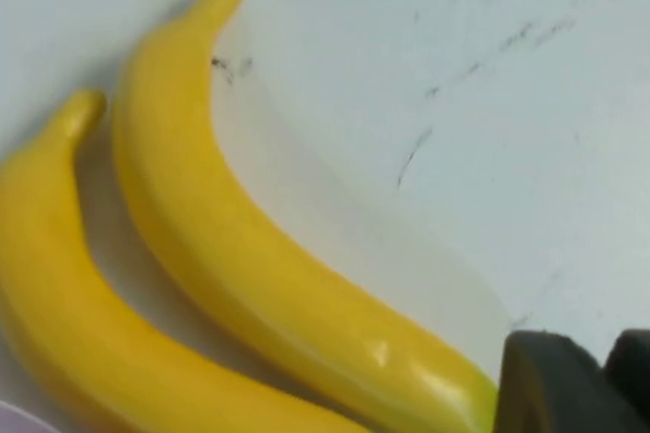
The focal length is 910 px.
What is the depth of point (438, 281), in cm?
31.1
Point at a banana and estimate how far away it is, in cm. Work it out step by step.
Position in the image: (333, 336)
Edge pixels: (146, 37), (395, 431)
Span in the image = √((395 - 146)² + (431 - 37)²) = 466 px
Physical span ≈ 15.1 cm
Depth = focal length · physical span / span in the image = 910 · 15.1 / 466 = 29.5 cm
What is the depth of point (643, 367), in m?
0.101
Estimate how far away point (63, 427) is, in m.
0.297
